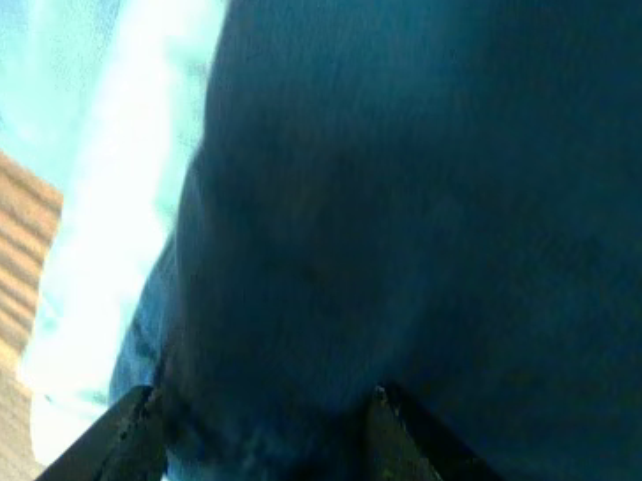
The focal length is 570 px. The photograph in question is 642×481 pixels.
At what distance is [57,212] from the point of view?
166 mm

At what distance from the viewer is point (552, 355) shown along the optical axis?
0.110 meters

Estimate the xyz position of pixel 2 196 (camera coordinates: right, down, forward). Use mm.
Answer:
(-99, -14, 169)

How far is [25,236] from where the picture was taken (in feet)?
0.554

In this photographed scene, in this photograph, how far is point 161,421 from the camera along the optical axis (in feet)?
0.322

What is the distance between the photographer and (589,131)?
11.4 centimetres

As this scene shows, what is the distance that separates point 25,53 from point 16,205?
6.1cm

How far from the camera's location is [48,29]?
0.402 ft

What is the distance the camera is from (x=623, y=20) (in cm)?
11.4

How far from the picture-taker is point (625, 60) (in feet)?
0.376

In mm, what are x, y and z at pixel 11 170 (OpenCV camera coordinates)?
(-96, -22, 167)

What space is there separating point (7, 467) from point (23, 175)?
0.314 ft

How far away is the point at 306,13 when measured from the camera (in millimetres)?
106

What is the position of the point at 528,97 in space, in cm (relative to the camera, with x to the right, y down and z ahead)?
(3.9, -2.7, 11.2)
